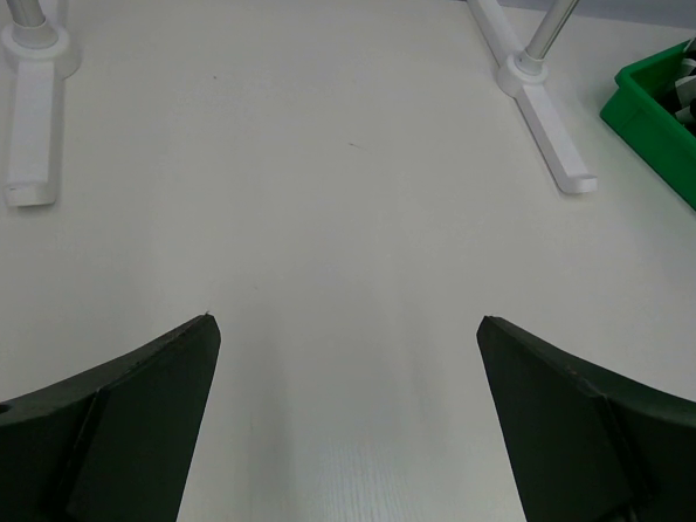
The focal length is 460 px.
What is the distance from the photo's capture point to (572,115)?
57.2 cm

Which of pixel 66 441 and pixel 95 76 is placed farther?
pixel 95 76

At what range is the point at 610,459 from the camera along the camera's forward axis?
75mm

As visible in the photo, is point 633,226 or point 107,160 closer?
point 107,160

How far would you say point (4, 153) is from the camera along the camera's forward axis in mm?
392

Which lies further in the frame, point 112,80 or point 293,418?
point 112,80

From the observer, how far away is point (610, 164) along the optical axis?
1.776 feet

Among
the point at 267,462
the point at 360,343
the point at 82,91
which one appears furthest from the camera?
the point at 82,91

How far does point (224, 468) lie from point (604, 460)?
0.946 ft

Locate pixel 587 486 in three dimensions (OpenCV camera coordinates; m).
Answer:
(0.044, 0.042, 0.082)

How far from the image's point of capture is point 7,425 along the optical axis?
2.45 inches

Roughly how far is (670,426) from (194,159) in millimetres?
430

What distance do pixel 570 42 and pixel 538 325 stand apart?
18.47 inches

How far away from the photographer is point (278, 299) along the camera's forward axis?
0.378 m

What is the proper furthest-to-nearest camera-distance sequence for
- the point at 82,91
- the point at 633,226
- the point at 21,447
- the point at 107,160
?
the point at 633,226 > the point at 82,91 > the point at 107,160 > the point at 21,447

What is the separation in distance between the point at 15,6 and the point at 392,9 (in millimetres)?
416

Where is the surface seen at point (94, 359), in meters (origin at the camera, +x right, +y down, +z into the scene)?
(-0.183, 0.072, 0.328)

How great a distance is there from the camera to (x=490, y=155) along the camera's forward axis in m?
0.508

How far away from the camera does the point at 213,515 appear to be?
0.970ft

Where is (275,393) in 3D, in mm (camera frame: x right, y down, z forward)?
(-54, 100, 341)

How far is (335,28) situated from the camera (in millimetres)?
563

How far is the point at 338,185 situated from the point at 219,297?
0.160m

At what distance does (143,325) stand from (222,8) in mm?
398
